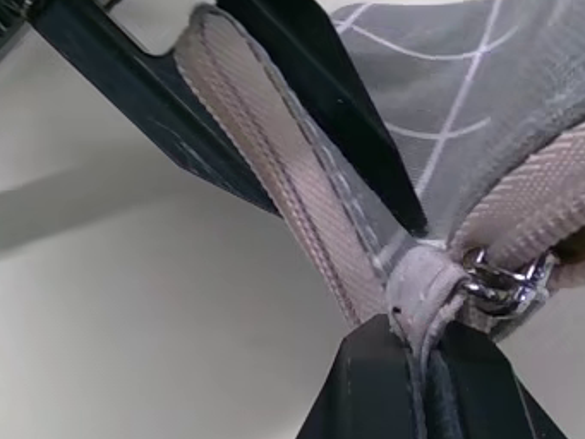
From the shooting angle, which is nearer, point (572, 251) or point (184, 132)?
point (572, 251)

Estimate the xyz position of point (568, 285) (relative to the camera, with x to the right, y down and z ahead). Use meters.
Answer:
(0.034, 0.008, 0.082)

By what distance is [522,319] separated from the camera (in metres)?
0.083

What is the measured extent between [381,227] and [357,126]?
23mm

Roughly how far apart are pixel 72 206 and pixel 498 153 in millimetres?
97

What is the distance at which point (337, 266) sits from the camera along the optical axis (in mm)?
96

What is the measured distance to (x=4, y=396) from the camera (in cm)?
13.3

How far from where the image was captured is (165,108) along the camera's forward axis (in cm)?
11.8

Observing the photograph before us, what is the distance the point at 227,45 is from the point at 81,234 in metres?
0.063

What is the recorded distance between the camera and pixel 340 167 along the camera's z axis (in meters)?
0.097

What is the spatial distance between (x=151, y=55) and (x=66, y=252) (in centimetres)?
5.1

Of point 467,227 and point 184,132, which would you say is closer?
point 467,227

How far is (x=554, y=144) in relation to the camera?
2.77 inches

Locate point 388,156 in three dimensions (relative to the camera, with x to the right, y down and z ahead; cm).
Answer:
(1.6, -1.0, 11.2)

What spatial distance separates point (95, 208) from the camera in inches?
5.79

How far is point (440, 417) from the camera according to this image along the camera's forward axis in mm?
68

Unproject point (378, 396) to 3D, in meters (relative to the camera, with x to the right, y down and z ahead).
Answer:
(0.009, 0.018, 0.067)

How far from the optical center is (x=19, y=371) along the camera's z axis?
136mm

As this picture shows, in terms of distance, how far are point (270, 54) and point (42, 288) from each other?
6.9 centimetres
